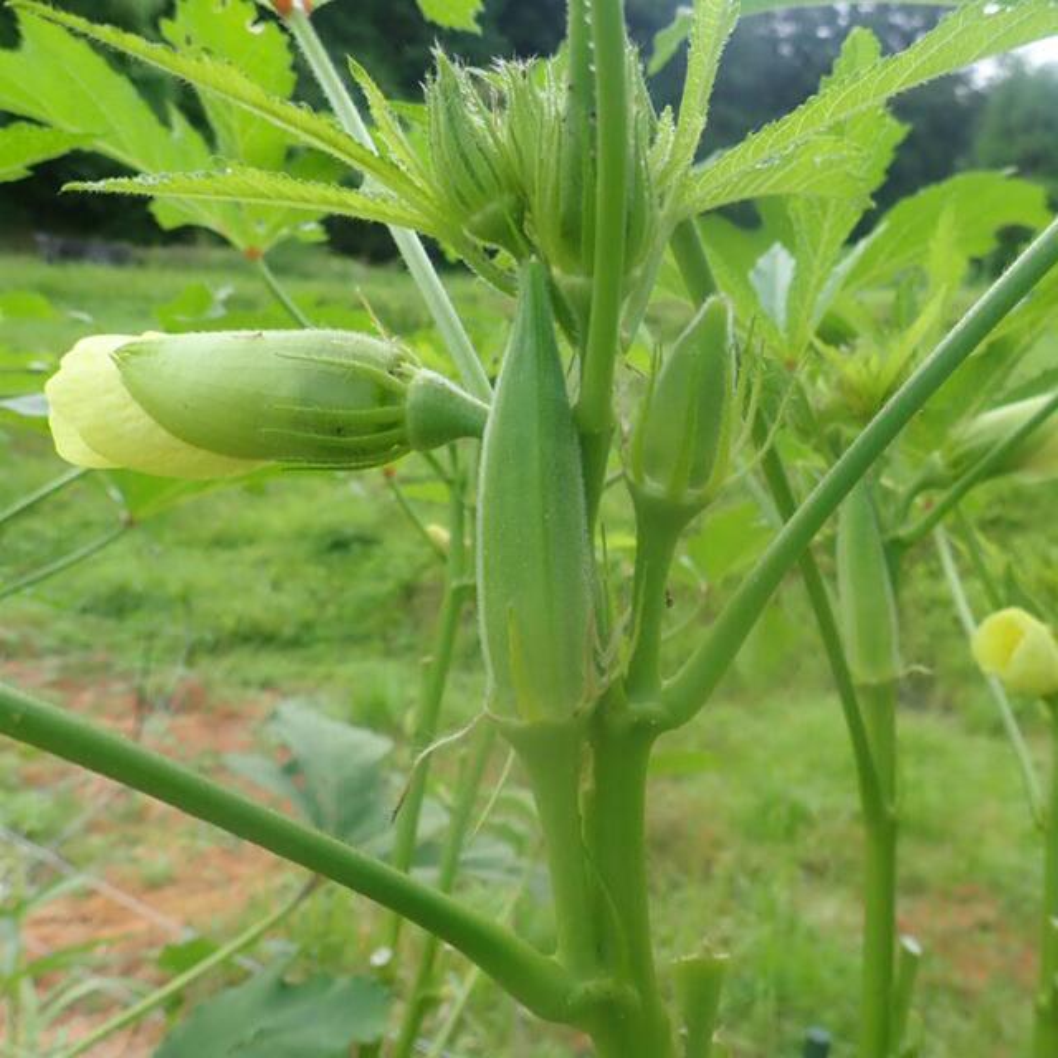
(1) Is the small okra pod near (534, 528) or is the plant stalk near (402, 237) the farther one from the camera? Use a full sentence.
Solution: Seen from the camera, of the small okra pod near (534, 528) and the plant stalk near (402, 237) the further one is the plant stalk.
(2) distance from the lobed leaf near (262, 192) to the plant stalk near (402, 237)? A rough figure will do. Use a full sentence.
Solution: Measured in 3D, the distance from the lobed leaf near (262, 192) to the plant stalk near (402, 237) is 0.08 m.
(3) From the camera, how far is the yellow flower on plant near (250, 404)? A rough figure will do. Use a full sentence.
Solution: In camera coordinates, the yellow flower on plant near (250, 404) has a depth of 0.37 m.
